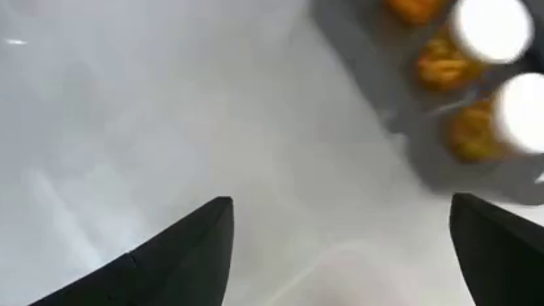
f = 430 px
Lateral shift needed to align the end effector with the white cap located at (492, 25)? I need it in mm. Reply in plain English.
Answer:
90 millimeters to the right, more or less.
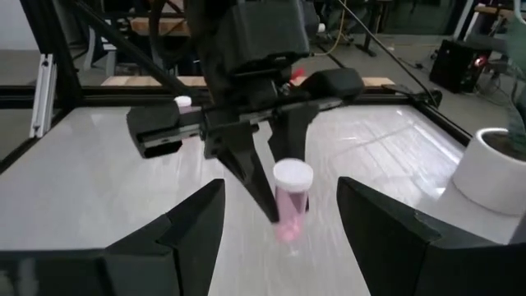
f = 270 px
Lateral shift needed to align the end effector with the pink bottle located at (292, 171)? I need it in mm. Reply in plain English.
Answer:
9 millimeters to the right, more or less.
